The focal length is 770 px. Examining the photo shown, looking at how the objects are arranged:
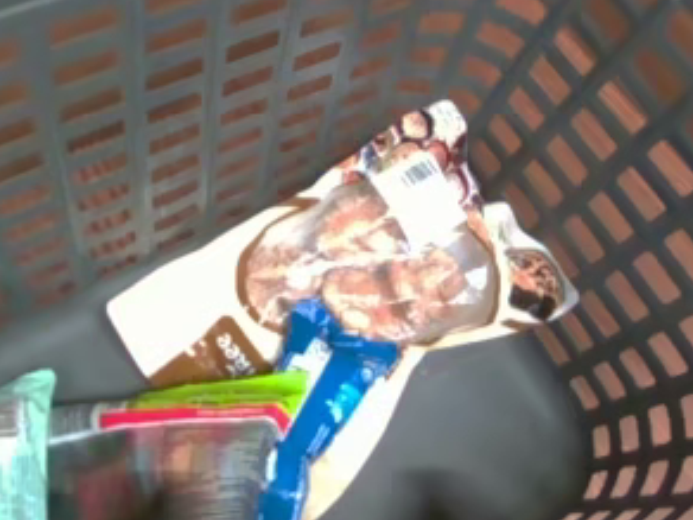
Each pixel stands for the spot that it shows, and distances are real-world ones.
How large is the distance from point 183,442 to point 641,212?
9.55 inches

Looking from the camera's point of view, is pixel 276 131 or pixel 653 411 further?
pixel 653 411

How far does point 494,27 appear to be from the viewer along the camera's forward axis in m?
0.371

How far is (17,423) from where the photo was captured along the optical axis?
0.368 m

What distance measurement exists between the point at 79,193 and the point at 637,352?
0.936 feet

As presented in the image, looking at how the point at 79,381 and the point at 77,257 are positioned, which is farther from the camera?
the point at 79,381

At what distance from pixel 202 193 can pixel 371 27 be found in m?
0.119

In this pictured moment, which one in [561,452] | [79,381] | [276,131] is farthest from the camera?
[561,452]

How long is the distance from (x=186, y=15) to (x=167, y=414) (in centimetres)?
19.3

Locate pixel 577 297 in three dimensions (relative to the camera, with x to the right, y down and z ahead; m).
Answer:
(0.123, 0.020, 0.429)

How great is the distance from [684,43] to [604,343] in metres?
0.169

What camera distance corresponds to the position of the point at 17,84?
255 mm

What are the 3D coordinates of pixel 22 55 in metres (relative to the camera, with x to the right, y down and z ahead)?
(-0.108, -0.068, 0.246)

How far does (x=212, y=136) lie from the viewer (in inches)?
13.60

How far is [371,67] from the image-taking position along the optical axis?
368mm

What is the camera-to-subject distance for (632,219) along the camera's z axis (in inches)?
14.96

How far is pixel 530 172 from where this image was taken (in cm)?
41.8

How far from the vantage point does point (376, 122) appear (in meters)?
0.422

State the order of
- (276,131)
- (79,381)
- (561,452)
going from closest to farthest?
(276,131) < (79,381) < (561,452)

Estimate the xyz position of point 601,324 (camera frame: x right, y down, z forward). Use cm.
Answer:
(13.3, 3.4, 42.1)

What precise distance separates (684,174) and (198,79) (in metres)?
0.213

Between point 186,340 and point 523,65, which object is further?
point 186,340

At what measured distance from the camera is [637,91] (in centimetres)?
34.5
